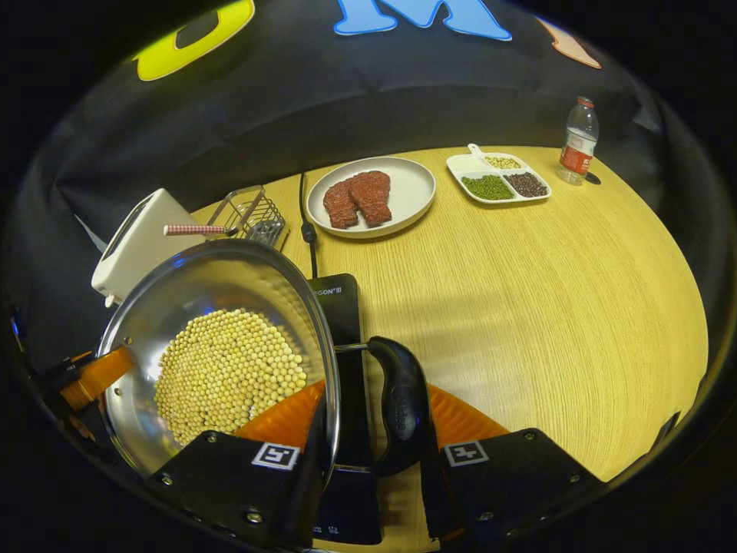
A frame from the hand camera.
Input: Report the depth value at the spot at pixel (490, 228). Give it in inches.
Output: 12.0 inches
Input: Estimate the true distance between the spot at pixel (299, 259) and the spot at pixel (203, 356). Give it in inches.
Output: 7.9 inches
Input: depth of the spot at pixel (203, 356)
Give it in inches.
Output: 7.3 inches
Input: Using depth, how far is the spot at pixel (325, 402) from the spot at pixel (490, 228) in inches?
Output: 12.3 inches
Input: Compute the depth of the spot at pixel (534, 424) in camera coordinates. Give it in inches.
Output: 6.1 inches
